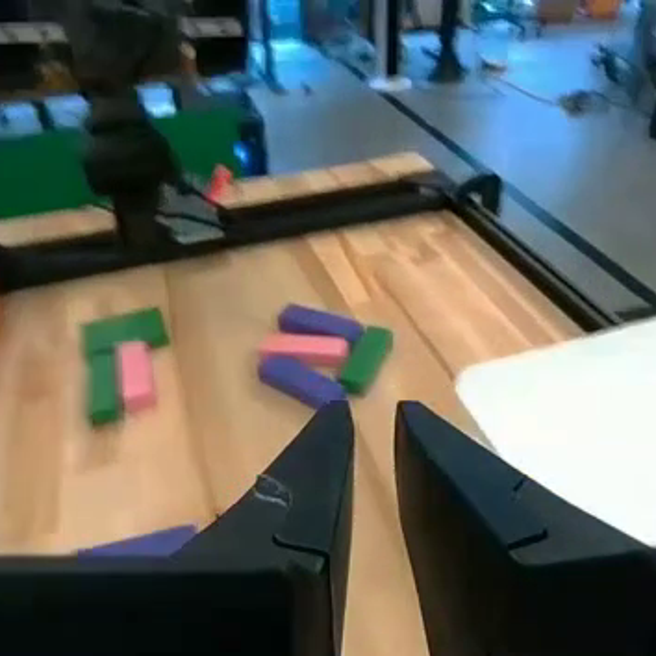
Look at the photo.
Operator: For alignment with the pink block @ x=323, y=351, would you move the gripper left or right?
Robot: left
Operator: From the wrist camera view, how far is the white bin @ x=616, y=414 from the fingertips?
Robot: about 39.5 centimetres
Operator: From the tips of the fingers, how far forward along the approach axis is the pink block @ x=323, y=351?
Robot: about 37.4 centimetres
